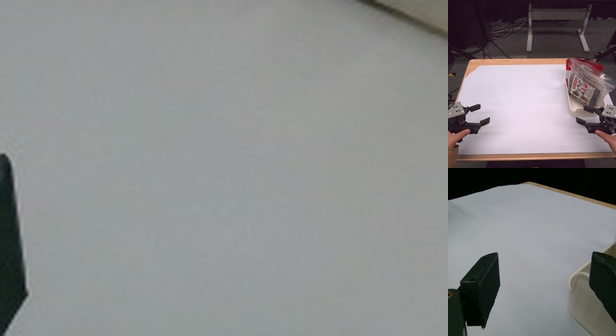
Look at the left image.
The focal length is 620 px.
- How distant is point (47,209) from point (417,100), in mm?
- It comes to 226 millimeters.
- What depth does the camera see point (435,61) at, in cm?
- Roughly 41.5 centimeters.
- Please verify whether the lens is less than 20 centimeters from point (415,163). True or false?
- False
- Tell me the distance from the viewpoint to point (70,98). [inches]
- Roughly 13.1 inches.
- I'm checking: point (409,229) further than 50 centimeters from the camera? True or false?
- False
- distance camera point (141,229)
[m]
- It's 0.260 meters away.
